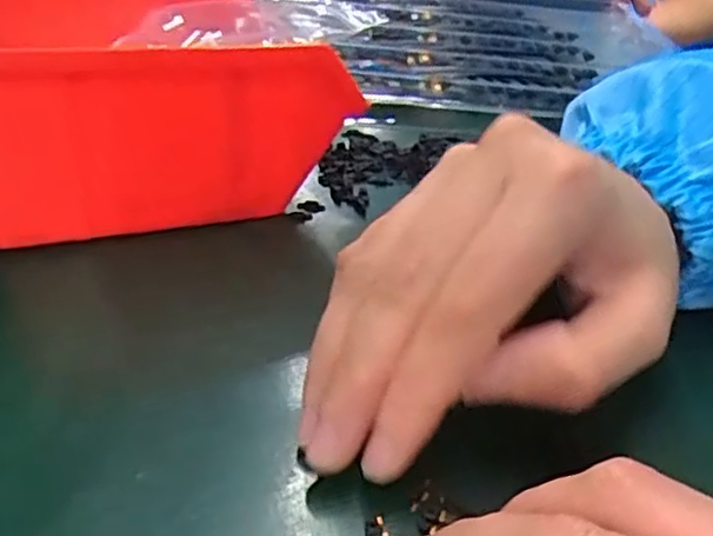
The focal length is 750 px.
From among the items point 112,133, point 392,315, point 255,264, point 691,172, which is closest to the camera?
point 392,315

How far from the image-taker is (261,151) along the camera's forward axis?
26.0 centimetres

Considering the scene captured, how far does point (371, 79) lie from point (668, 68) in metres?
0.160

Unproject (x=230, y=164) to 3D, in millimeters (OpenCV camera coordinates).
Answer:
(-42, -35, 259)

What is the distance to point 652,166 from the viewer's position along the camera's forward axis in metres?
0.221

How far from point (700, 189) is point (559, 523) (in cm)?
13.1

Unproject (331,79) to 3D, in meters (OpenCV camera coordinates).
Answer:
(-0.008, -0.063, 0.252)

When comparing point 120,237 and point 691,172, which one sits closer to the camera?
point 691,172

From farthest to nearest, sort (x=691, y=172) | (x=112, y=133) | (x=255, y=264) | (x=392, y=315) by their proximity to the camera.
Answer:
1. (x=255, y=264)
2. (x=112, y=133)
3. (x=691, y=172)
4. (x=392, y=315)

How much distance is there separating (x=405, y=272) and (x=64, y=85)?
0.119m

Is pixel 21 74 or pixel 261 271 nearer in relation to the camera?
pixel 21 74

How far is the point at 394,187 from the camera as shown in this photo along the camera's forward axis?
0.306 m

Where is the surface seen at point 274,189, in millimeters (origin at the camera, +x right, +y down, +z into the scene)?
(-29, -28, 270)

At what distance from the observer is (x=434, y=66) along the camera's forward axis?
0.398 m

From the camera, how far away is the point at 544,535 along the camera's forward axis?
12.3 centimetres

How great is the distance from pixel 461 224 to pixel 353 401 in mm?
49

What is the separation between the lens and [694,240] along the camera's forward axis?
8.28 inches

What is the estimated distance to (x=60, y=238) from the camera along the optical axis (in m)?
0.252

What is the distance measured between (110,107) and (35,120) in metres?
0.021

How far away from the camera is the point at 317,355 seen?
7.39 inches

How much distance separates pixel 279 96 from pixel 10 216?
92 mm

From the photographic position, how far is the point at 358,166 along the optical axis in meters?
0.315

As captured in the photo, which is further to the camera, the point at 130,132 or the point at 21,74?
the point at 130,132
